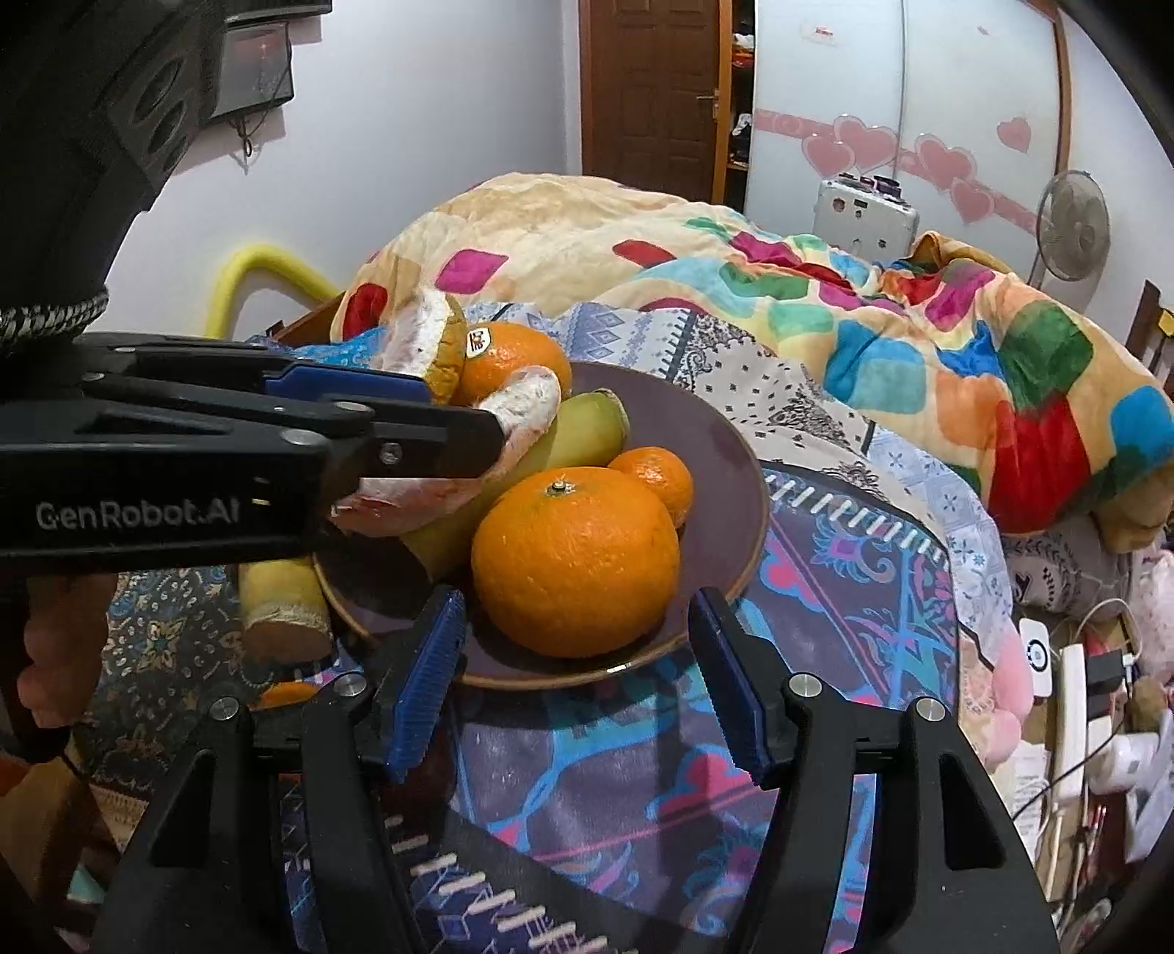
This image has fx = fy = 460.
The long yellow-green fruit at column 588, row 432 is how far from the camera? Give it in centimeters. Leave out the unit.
18.3
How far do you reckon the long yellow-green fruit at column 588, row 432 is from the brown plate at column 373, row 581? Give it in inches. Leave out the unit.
4.1
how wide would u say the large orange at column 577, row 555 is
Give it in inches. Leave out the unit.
2.3
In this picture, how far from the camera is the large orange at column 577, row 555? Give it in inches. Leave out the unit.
4.6
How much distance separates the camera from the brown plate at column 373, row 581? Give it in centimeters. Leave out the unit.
15.5
